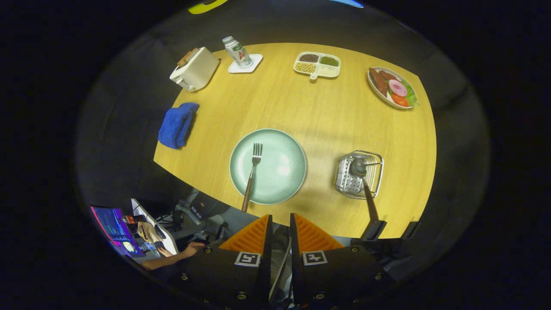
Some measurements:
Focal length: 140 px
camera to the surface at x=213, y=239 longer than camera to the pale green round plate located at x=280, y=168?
yes
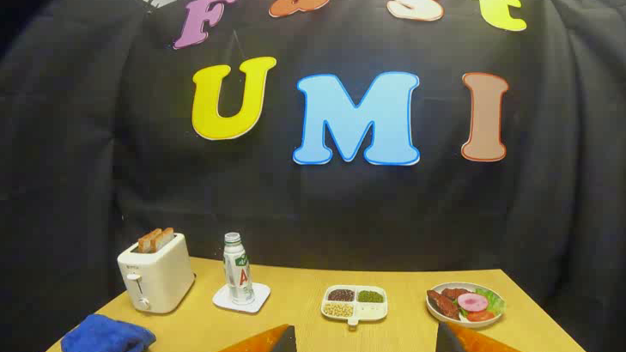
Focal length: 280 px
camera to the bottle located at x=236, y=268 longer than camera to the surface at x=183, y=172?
no
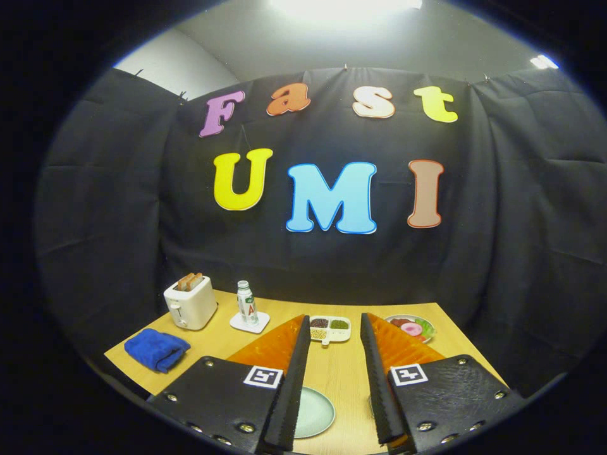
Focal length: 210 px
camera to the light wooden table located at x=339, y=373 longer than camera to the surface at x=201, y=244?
no
